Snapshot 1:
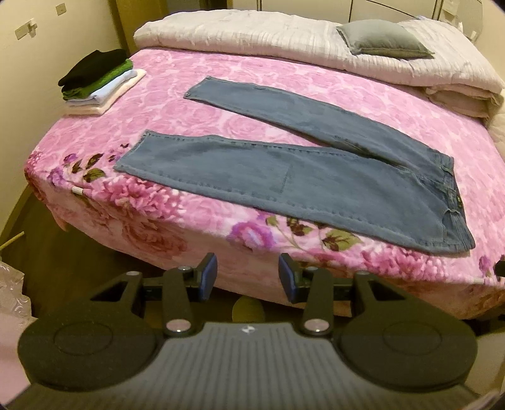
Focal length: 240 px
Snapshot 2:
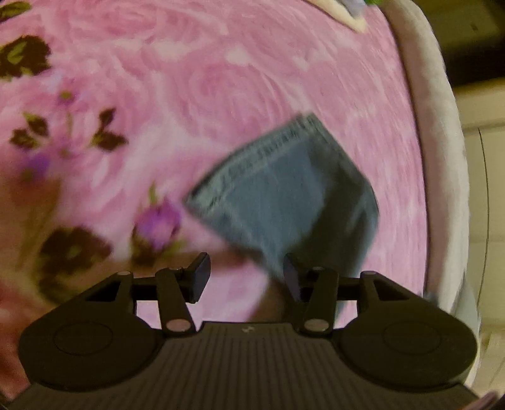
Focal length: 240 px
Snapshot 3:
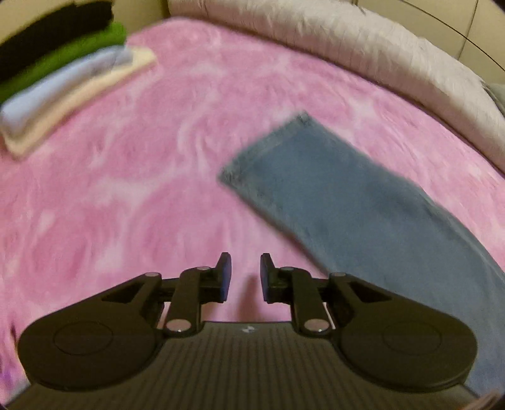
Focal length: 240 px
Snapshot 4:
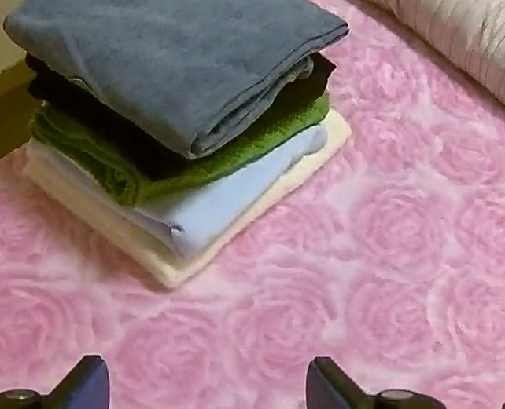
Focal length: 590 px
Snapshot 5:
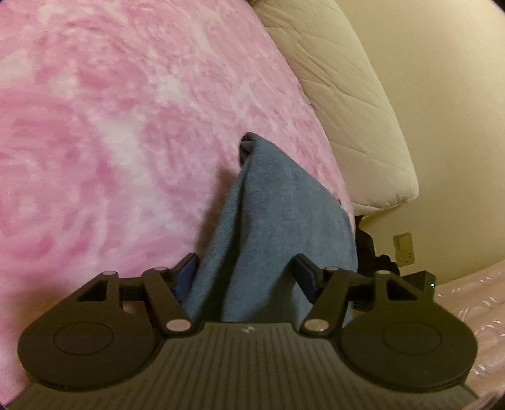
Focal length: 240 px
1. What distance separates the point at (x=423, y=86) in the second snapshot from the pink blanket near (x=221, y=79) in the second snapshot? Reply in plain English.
The point at (x=423, y=86) in the second snapshot and the pink blanket near (x=221, y=79) in the second snapshot are 585 mm apart.
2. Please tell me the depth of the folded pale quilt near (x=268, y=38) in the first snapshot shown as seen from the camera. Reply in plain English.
The range from the camera to the folded pale quilt near (x=268, y=38) in the first snapshot shown is 848 mm.
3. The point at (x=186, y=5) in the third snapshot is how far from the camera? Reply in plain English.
The camera sees the point at (x=186, y=5) in the third snapshot at a depth of 463 mm.
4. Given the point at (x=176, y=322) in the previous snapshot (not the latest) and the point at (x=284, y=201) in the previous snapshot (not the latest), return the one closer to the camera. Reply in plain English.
Checking the point at (x=176, y=322) in the previous snapshot (not the latest) against the point at (x=284, y=201) in the previous snapshot (not the latest), the one with less depth is the point at (x=176, y=322) in the previous snapshot (not the latest).
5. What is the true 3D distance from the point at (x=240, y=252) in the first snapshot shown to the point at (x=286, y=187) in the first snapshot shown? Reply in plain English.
The vector from the point at (x=240, y=252) in the first snapshot shown to the point at (x=286, y=187) in the first snapshot shown has a length of 171 mm.
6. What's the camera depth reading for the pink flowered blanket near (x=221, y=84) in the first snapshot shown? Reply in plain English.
The depth of the pink flowered blanket near (x=221, y=84) in the first snapshot shown is 772 mm.
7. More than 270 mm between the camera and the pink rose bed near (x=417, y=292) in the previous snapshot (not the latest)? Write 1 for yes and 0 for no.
1
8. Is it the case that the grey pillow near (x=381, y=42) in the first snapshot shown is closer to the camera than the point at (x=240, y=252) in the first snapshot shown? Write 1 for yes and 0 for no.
0
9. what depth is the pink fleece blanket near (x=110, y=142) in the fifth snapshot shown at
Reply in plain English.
Along the camera's viewing axis, the pink fleece blanket near (x=110, y=142) in the fifth snapshot shown is 136 mm out.
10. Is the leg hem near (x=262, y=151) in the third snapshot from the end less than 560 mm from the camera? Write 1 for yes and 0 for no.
1
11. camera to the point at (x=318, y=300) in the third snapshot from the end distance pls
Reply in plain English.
The photo places the point at (x=318, y=300) in the third snapshot from the end at a depth of 75 mm.
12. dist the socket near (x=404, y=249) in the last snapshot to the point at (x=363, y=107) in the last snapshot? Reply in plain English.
The distance of the socket near (x=404, y=249) in the last snapshot from the point at (x=363, y=107) in the last snapshot is about 727 mm.
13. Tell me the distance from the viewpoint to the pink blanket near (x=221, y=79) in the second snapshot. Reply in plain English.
Measured from the camera, the pink blanket near (x=221, y=79) in the second snapshot is 164 mm away.
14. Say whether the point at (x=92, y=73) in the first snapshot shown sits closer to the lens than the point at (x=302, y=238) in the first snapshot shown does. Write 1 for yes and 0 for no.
0
